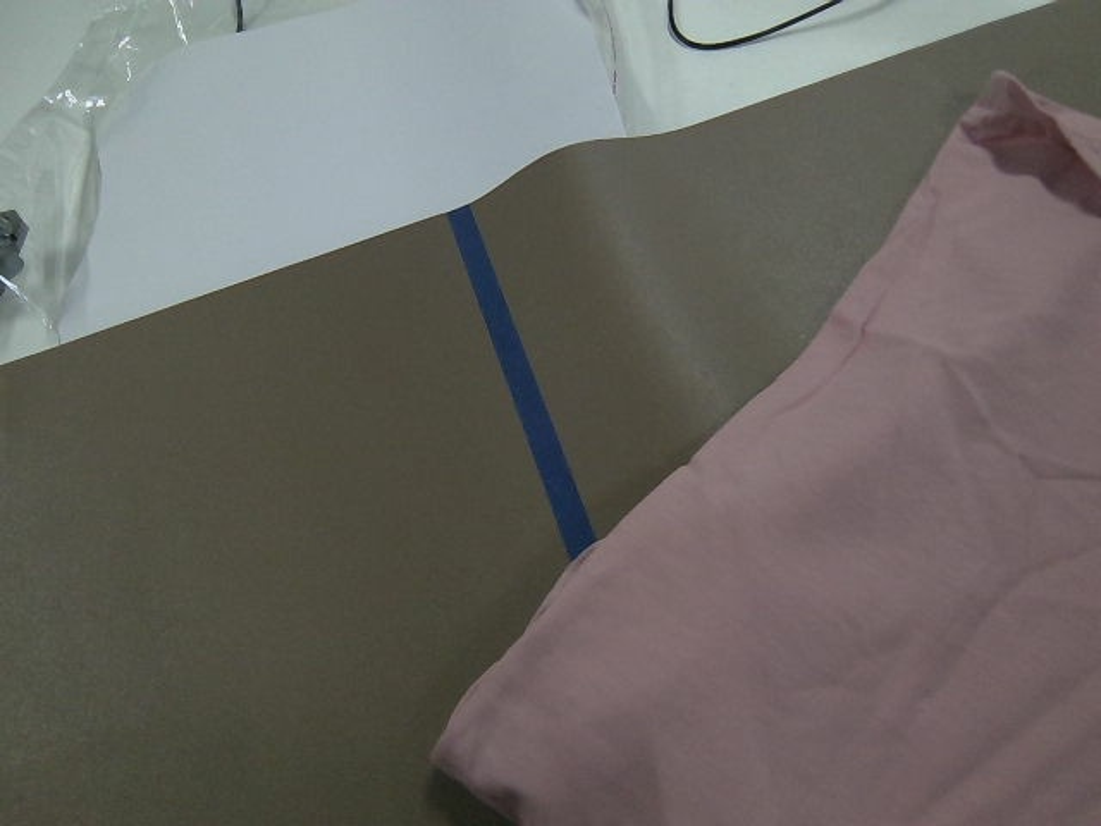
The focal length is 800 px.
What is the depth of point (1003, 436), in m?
0.250
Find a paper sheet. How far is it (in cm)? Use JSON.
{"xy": [272, 147], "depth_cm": 50.7}
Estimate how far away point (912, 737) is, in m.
0.213
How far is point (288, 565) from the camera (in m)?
0.265
